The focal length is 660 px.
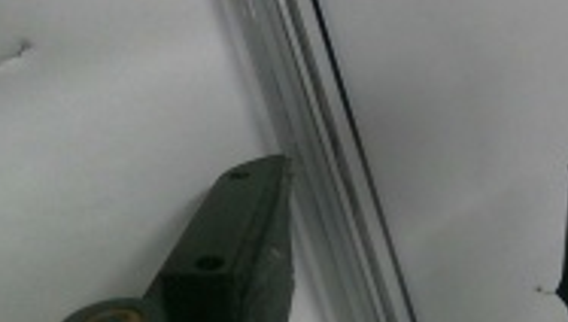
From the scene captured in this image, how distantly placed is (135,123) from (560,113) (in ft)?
0.290

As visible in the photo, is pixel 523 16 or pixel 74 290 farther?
pixel 523 16

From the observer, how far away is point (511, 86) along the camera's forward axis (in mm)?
129

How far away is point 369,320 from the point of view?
0.373ft

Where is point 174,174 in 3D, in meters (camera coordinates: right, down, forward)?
(-0.016, 0.002, 0.101)

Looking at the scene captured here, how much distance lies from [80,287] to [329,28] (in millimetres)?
56

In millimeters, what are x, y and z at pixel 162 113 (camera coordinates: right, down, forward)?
(-18, -7, 100)

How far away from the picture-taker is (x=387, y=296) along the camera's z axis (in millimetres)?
115

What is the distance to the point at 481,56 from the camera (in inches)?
4.97

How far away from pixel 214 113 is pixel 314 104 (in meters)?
0.016

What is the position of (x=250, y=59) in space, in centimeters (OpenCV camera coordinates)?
(-0.5, -1.6, 10.6)

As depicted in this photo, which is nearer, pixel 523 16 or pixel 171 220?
pixel 171 220

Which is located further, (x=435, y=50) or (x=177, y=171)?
(x=435, y=50)

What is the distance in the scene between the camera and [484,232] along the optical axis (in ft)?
0.411

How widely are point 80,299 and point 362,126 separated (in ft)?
0.173

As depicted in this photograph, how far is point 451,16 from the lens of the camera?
123mm

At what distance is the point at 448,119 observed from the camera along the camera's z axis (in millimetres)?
122

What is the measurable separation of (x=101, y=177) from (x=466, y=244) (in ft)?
0.221

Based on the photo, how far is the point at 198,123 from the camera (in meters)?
0.103

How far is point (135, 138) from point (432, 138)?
5.4 cm

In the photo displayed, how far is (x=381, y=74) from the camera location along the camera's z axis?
116 mm
